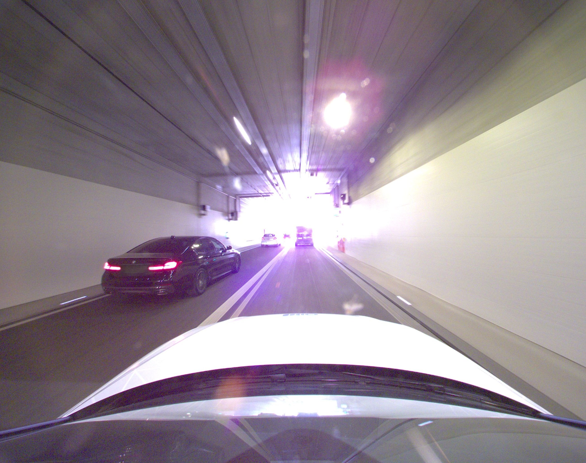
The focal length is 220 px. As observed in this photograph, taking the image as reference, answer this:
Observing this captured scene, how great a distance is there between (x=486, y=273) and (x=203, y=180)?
14047 millimetres

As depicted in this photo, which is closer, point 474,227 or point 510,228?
point 510,228

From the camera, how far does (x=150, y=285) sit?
3915 millimetres

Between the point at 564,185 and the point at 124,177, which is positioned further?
the point at 124,177

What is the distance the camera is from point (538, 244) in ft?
9.03

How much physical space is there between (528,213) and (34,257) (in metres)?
9.33

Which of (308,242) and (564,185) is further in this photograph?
(308,242)

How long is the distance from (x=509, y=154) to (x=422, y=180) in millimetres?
2135

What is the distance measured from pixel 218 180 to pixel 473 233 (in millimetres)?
13825

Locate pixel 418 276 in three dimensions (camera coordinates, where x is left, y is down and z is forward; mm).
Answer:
(-3110, 1157, 5602)

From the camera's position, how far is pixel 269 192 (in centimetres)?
1996

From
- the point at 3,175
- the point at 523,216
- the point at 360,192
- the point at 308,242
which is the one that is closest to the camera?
the point at 523,216

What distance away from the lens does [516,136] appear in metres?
2.98

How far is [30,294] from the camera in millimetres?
4921

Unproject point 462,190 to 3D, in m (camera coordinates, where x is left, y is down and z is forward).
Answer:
(-3.00, -0.72, 3.98)

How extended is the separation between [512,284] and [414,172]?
3.32 meters

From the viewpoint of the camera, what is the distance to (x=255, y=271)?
28.3 ft

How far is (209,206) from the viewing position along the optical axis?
47.7ft

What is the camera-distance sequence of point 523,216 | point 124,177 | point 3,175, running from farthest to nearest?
point 124,177 → point 3,175 → point 523,216

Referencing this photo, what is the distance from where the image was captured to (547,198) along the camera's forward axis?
104 inches

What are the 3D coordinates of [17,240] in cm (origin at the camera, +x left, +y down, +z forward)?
(605, 23, 473)

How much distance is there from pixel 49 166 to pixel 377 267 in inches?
400

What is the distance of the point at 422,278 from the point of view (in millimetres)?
5385
